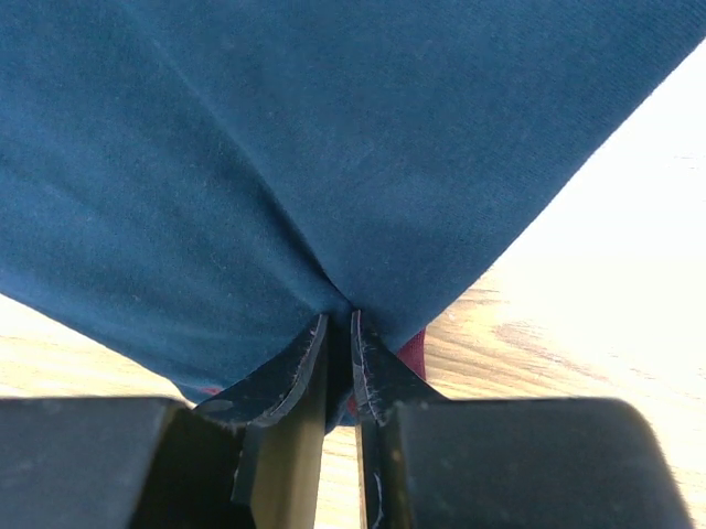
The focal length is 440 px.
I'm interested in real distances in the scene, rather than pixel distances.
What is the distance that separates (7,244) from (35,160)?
1.43 inches

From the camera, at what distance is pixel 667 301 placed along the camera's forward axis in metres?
0.135

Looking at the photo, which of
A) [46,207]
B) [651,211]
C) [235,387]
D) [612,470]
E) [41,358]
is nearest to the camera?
[612,470]

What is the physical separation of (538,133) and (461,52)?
0.099ft

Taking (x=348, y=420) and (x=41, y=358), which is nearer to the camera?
(x=348, y=420)

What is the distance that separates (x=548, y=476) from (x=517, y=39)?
0.364ft

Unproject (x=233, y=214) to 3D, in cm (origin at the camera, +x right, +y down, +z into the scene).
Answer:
(-4.0, -1.7, 14.3)

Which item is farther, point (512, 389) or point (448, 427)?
point (512, 389)

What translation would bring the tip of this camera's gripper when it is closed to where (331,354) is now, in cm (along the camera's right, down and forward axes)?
(-0.3, 1.1, 0.2)

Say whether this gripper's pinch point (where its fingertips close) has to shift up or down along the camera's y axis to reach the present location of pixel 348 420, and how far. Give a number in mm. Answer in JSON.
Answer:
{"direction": "down", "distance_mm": 41}

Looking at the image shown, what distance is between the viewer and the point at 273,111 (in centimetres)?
12.8

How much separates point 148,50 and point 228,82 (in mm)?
27

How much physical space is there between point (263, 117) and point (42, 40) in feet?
0.231

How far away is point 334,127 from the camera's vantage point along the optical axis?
0.416ft

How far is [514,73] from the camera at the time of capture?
11.3 cm

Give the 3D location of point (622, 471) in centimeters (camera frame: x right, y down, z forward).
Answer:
(1.9, 1.4, 3.0)

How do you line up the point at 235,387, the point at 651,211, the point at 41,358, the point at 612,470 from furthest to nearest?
the point at 41,358, the point at 651,211, the point at 235,387, the point at 612,470

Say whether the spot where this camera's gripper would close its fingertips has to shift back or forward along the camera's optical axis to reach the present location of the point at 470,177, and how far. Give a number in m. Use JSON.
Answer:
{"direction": "back", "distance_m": 0.024}

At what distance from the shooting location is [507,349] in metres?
0.152

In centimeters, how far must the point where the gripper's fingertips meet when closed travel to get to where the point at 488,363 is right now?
5.5

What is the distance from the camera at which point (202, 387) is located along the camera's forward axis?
178mm

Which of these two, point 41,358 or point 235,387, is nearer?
point 235,387

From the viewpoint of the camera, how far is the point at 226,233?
14.6cm

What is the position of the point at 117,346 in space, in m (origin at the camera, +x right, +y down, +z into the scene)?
(-0.097, 0.032, 0.176)

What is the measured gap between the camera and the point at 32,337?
19.2 centimetres

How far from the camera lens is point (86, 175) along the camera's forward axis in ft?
0.479

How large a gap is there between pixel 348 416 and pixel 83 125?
5.45 inches
